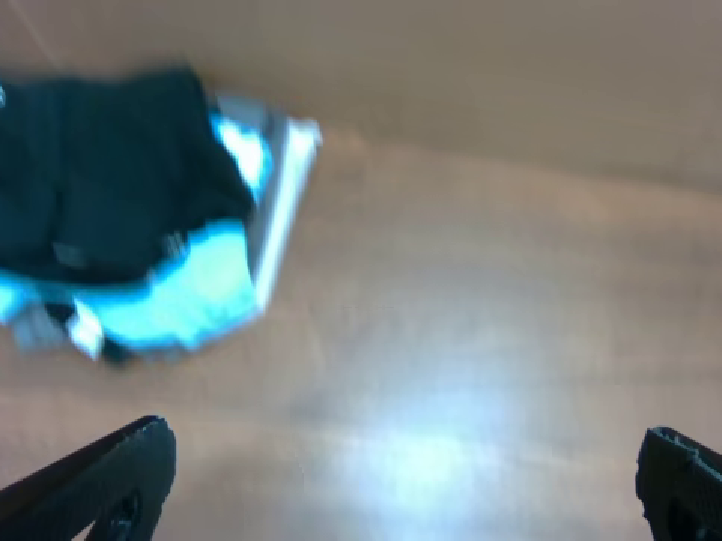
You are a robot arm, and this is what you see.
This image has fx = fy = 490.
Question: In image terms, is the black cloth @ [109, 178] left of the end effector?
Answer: yep

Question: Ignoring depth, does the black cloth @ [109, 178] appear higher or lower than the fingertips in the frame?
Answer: higher

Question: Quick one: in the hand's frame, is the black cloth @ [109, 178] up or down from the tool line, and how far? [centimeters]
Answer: down by 3.4

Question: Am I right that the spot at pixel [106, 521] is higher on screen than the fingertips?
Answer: nope

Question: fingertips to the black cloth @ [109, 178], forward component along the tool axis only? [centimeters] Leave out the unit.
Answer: 32.0

